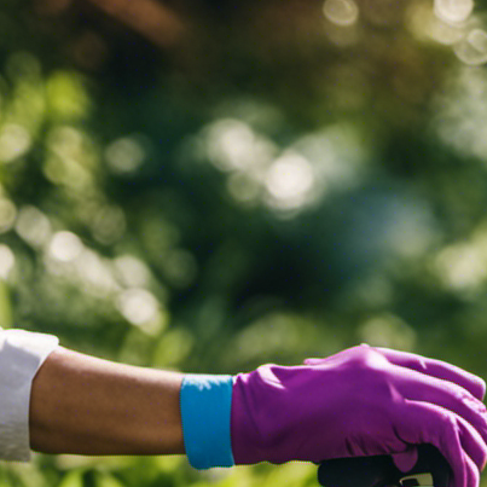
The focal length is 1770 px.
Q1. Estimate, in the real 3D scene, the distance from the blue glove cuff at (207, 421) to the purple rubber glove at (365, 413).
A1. About 10.4 cm apart.

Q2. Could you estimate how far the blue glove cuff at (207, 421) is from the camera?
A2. About 107.6 cm.

